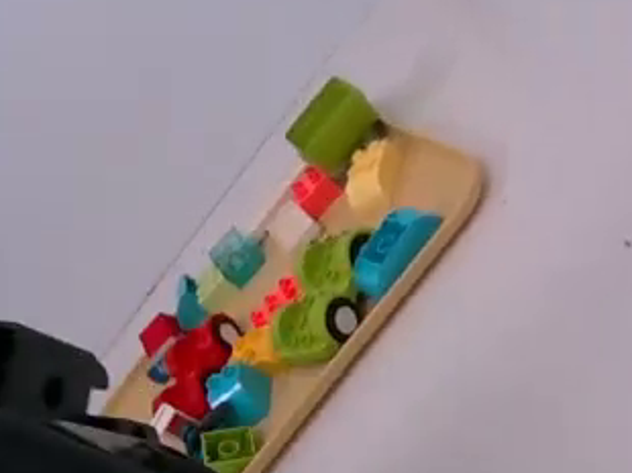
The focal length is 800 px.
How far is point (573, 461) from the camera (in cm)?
33.6
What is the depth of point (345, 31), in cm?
80.6
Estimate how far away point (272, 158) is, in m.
0.777
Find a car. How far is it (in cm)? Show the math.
Location: (404, 231)
Opposite edges: (358, 289), (421, 211)
Span in the image = sqrt((421 - 358)^2 + (289 - 211)^2) = 100 px
Real span ≈ 6.0 cm
Depth = focal length * real span / span in the image = 800 * 6.0 / 100 = 48.0 cm
